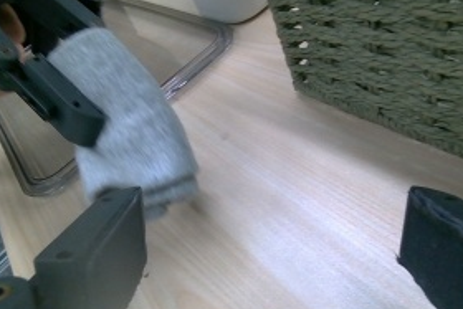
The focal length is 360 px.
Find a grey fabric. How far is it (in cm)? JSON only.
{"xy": [141, 156], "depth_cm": 15.2}
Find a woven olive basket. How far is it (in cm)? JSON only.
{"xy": [455, 63], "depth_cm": 12.9}
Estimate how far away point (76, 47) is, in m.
0.151
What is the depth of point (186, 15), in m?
0.344
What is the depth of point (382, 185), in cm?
16.3
